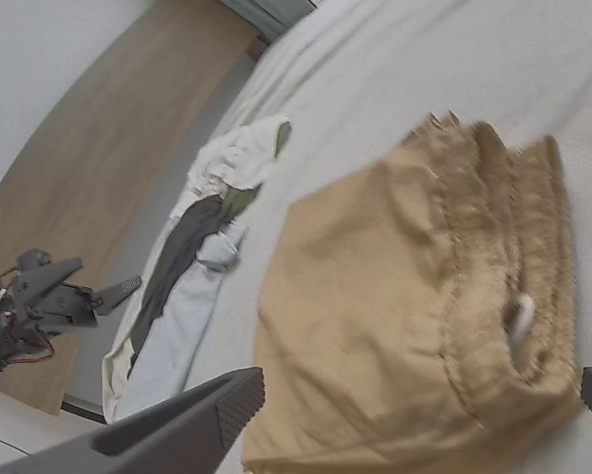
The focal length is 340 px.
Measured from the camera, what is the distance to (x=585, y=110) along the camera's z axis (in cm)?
15.0

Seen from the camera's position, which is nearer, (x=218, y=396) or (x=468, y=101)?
(x=218, y=396)

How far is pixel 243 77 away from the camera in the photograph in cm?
138.8

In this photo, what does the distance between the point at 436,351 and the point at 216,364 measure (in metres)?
0.350

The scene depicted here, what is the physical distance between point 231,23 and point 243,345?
1.363 metres

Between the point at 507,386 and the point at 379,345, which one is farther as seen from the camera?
the point at 379,345

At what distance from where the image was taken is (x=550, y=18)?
203 millimetres

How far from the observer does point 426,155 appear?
204 millimetres

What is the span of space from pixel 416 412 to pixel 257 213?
1.381ft

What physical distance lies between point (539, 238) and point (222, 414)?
0.493 ft

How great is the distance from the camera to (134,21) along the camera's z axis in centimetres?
111.4

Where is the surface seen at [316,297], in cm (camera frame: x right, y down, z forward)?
(1.4, 4.4, 25.4)

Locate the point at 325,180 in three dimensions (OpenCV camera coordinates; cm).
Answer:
(3.2, -6.3, 39.0)

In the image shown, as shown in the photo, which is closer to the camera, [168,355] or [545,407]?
[545,407]

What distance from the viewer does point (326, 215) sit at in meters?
0.287

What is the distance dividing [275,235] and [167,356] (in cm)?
26.7

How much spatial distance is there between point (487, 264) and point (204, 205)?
0.573 meters

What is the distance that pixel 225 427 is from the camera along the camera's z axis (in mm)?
86

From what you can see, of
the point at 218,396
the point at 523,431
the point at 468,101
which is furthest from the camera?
the point at 468,101

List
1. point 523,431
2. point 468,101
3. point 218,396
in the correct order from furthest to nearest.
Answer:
point 468,101 → point 523,431 → point 218,396

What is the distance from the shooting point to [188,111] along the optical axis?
3.886 feet

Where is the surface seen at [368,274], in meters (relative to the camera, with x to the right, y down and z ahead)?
(0.047, 0.025, 0.229)

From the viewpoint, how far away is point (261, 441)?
22.2 cm
